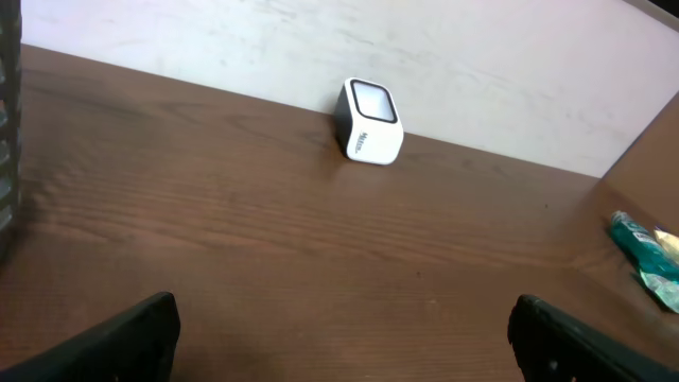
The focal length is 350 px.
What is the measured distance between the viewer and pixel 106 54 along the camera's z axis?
47.5 cm

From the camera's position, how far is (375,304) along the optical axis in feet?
1.033

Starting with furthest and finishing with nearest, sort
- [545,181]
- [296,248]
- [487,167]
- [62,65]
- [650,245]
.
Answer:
[545,181] → [487,167] → [650,245] → [62,65] → [296,248]

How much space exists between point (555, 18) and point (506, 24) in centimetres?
9.8

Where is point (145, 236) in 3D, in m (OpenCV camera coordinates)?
(-0.162, 0.037, 0.282)

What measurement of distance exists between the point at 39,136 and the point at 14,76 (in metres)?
0.201

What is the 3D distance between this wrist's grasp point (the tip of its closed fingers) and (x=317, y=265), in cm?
23.5

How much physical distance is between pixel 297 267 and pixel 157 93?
12.83 inches

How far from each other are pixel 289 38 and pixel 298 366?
0.454 m

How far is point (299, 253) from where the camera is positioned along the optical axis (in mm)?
331

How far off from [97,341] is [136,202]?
0.276m

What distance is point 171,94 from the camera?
474 millimetres

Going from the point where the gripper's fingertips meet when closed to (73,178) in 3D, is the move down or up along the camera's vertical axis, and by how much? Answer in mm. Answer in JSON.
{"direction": "up", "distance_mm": 45}

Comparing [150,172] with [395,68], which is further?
[395,68]

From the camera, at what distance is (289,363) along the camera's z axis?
24.4cm

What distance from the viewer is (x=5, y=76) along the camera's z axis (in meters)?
0.163

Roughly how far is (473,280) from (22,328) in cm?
39.1

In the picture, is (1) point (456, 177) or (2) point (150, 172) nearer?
(2) point (150, 172)

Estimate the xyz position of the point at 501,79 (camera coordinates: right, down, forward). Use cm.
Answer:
(30.4, -21.5, 65.4)

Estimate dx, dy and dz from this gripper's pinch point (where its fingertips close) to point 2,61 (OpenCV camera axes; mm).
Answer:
(-156, -94, 63)

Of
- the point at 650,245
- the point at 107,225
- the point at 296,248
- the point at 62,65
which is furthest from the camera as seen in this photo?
the point at 650,245

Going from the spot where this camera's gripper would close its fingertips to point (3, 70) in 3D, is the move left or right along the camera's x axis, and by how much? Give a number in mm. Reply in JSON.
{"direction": "left", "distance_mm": 158}

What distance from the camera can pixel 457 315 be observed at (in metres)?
0.341

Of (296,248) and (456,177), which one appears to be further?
(456,177)

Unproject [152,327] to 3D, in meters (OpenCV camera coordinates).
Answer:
(-0.046, 0.033, 0.083)

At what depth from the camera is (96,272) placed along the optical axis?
9.56 inches

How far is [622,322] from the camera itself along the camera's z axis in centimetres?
43.4
